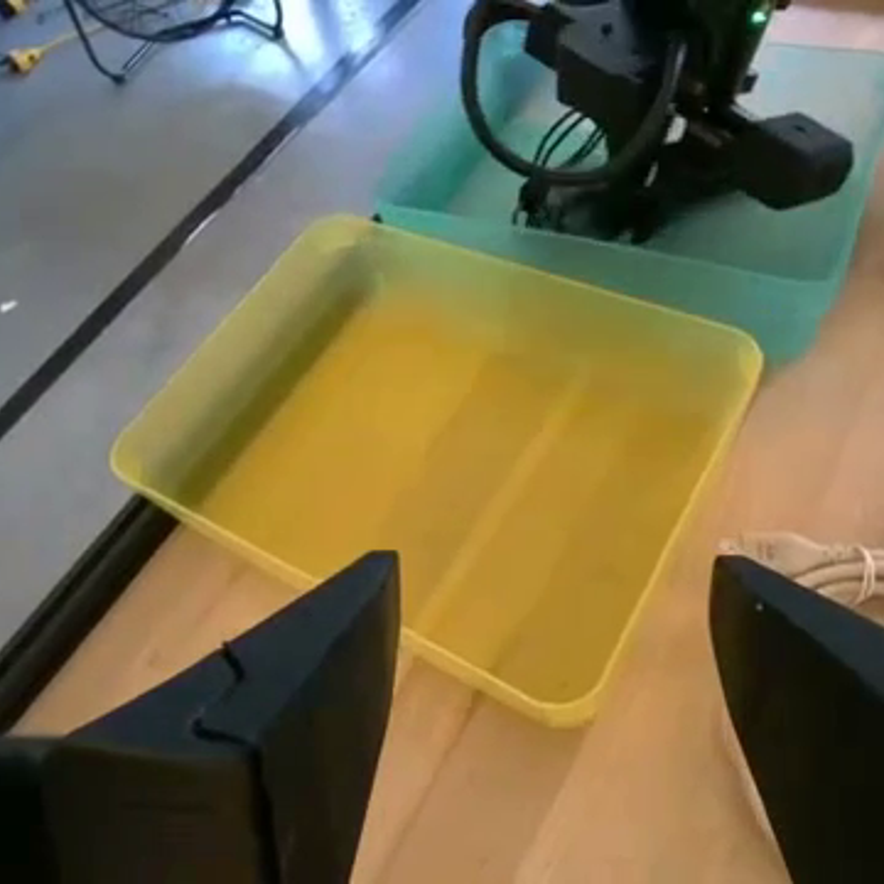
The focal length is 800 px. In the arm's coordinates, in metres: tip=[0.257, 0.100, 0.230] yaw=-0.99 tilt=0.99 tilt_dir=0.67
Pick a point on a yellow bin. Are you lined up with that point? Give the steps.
Yellow bin: at (450, 467)
Going straight down, the gripper lands at: (599, 871)
Gap right in the picture ~ -0.060 m
Gap up in the picture ~ 0.190 m
Picture right, in the arm's axes = (cos(yaw), sin(yaw)) = (cos(-0.99), sin(-0.99)) = (0.549, -0.836)
Picture up, in the arm's axes = (-sin(yaw), cos(yaw)) = (0.836, 0.549)
Move = gap right * picture right + gap up * picture up = -0.060 * (0.549, -0.836) + 0.190 * (0.836, 0.549) = (0.126, 0.154) m
Goal = tip + move = (0.257, 0.100) + (0.126, 0.154) = (0.383, 0.254) m
Distance to move = sqrt(0.126**2 + 0.154**2) = 0.199 m
Lined up (within 0.02 m)? 0.199 >= 0.02, so no
